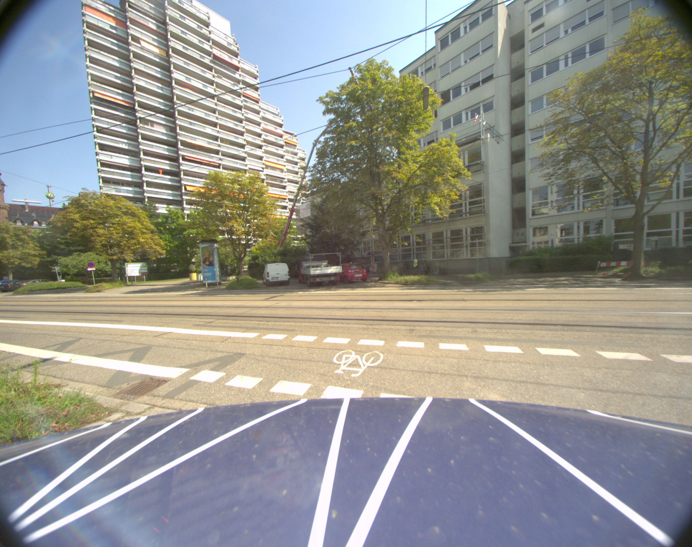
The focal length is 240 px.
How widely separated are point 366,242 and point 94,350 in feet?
93.5

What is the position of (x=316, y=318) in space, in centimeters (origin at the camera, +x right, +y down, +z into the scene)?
(-91, 124, 716)

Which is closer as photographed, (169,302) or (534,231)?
(169,302)

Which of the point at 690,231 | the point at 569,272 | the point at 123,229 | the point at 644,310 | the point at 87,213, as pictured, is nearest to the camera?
the point at 644,310

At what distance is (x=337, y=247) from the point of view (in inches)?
847

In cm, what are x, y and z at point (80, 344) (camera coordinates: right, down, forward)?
(-652, 167, 593)

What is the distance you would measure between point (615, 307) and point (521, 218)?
30.8 m

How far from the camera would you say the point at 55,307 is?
1324cm

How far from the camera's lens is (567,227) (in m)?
26.5

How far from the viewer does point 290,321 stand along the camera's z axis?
702 centimetres

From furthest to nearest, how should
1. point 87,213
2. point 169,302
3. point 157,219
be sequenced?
point 157,219 > point 87,213 > point 169,302

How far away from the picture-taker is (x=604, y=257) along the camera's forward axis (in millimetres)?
16604

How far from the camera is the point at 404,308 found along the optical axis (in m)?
7.45

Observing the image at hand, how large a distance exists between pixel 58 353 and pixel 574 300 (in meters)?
13.6

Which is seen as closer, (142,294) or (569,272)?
(569,272)

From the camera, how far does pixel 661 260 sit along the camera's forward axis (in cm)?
1078

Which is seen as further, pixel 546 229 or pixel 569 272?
pixel 546 229

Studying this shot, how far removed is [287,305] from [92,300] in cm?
1565

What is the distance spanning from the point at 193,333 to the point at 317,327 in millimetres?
3242

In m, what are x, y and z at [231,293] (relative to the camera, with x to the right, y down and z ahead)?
(-7.58, 1.14, 15.85)

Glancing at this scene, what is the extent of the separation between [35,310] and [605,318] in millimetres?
22843

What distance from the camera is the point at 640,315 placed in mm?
5461

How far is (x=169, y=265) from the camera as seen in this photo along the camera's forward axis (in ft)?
128
